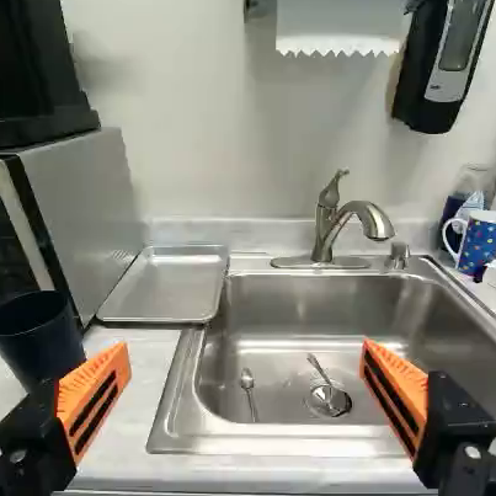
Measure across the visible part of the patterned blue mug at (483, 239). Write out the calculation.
True size ≈ 11.7 cm
Opposite edges: (470, 213), (492, 257)
Apparent size = √((492 - 470)² + (257 - 213)²) = 49 px
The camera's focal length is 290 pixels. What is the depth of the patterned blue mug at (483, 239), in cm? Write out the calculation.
Distance = focal length × true size / apparent size = 290 × 11.7 / 49 = 69.2 cm
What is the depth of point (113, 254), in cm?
63.7
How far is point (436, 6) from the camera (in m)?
0.515
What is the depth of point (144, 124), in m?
0.708
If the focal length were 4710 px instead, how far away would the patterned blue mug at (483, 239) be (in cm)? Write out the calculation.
Distance = focal length × true size / apparent size = 4710 × 11.7 / 49 = 1124.6 cm
